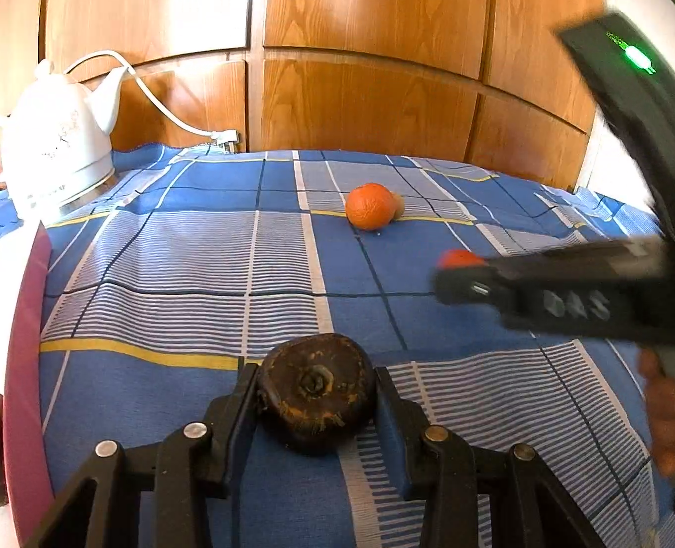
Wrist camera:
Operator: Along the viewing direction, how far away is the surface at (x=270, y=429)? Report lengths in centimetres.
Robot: ~9.4 centimetres
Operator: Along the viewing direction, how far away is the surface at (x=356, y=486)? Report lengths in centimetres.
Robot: ~8.3 centimetres
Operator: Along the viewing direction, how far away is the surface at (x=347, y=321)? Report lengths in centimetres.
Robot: ~15.6 centimetres
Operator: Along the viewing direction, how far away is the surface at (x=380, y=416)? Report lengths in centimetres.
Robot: ~9.1 centimetres
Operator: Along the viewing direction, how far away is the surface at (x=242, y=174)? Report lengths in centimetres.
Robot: ~32.1 centimetres
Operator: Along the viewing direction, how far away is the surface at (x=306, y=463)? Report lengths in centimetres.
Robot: ~8.9 centimetres
